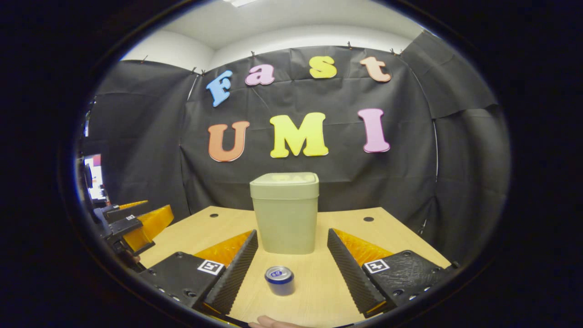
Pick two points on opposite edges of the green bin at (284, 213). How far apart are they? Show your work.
Physical size: about 17.7 cm
Edge pixels: (255, 213), (317, 213)
Size in pixels = 317 - 255 = 62 px
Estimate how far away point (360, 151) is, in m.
0.751
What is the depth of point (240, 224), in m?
0.632
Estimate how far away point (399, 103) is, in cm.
63.8
